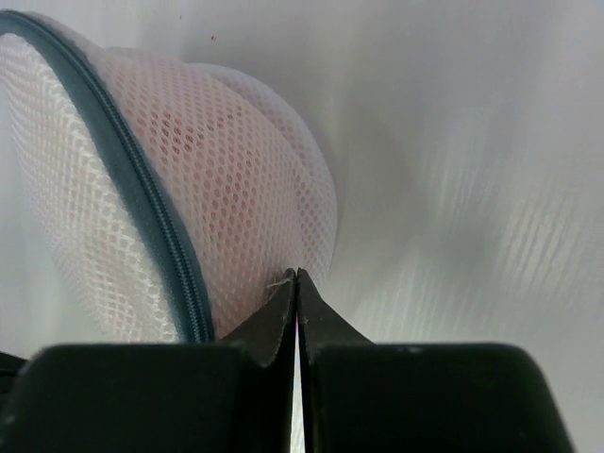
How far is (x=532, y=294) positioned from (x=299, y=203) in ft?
0.373

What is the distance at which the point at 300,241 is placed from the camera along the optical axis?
0.512ft

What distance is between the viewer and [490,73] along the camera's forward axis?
0.159 metres

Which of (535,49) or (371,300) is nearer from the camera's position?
(535,49)

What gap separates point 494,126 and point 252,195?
11.2 cm

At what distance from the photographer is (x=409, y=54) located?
0.172 m

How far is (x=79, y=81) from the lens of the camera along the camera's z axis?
103 millimetres

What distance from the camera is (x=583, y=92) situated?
0.146 m

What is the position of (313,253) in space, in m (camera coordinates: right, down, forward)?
(0.006, 0.012, 0.168)

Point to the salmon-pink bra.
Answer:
(213, 142)

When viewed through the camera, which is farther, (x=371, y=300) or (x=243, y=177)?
(x=371, y=300)

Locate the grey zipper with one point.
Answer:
[142, 188]

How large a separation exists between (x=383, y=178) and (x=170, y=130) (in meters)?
0.111

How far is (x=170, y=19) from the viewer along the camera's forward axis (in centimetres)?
23.2

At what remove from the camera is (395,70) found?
0.176m

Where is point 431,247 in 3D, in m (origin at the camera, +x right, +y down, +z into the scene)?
(0.065, 0.010, 0.182)

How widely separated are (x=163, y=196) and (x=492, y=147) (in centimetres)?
14.0

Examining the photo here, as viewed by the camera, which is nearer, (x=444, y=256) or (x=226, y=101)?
(x=226, y=101)

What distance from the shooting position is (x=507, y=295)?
6.72 inches
